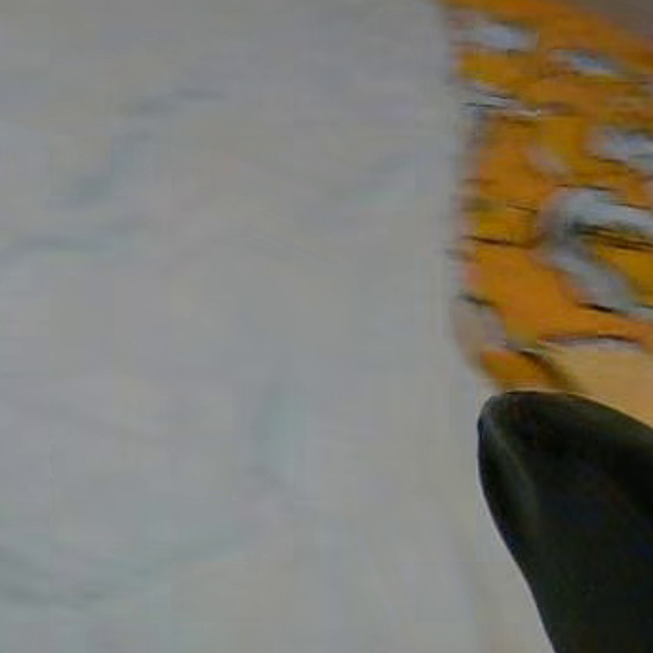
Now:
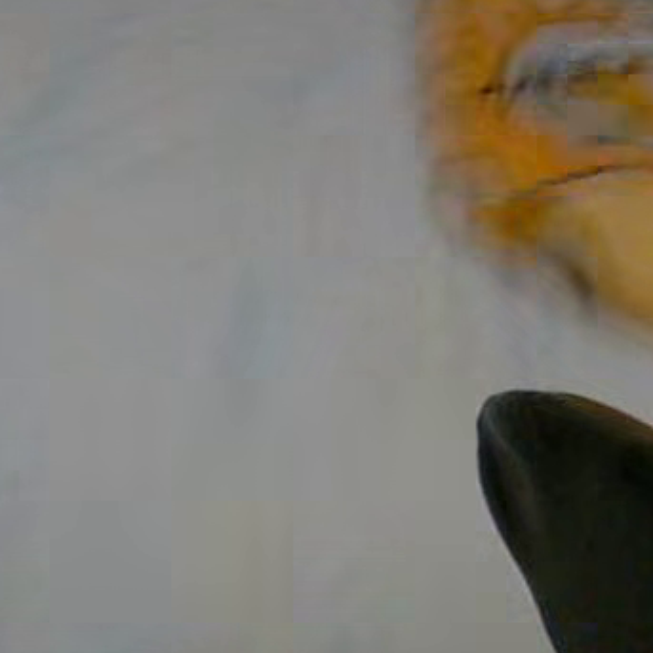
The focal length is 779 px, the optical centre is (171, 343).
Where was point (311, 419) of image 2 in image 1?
[325, 481]
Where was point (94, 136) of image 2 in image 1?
[168, 186]
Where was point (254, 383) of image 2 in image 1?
[280, 439]
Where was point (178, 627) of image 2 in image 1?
[187, 636]
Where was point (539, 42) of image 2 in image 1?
[574, 184]
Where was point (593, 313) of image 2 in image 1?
hidden
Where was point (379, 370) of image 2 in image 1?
[390, 450]
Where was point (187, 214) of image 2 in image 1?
[242, 275]
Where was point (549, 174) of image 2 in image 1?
[563, 307]
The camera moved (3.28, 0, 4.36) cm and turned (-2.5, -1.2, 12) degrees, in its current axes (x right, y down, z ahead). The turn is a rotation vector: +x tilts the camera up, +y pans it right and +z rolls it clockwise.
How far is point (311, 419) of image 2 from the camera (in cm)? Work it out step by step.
Same point in image 1: (325, 481)
Lens distortion: small
Without the rotation = (325, 481) rotated by (2.5, 1.2, -12) degrees = (363, 410)
Disparity in x = 363 − 311 = 52 px
Pixels from centre = 363 − 171 = 192 px
Depth = (focal length × move right − pixels from centre × move ahead) ÷ disparity = (779 × 3.28 − 192 × 4.36) ÷ 52 = (2555.12 − 837.12) ÷ 52 = 1718 ÷ 52 = 33.0 cm
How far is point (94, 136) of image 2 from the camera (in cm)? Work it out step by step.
Same point in image 1: (168, 186)
Lens distortion: small
Without the rotation = (168, 186) rotated by (2.5, 1.2, -12) degrees = (148, 153)
Disparity in x = 148 − 94 = 54 px
Pixels from centre = 148 − 171 = -23 px
Depth = (focal length × move right − pixels from centre × move ahead) ÷ disparity = (779 × 3.28 − (-23) × 4.36) ÷ 54 = (2555.12 − (-100.28)) ÷ 54 = 2655.4 ÷ 54 = 49.2 cm
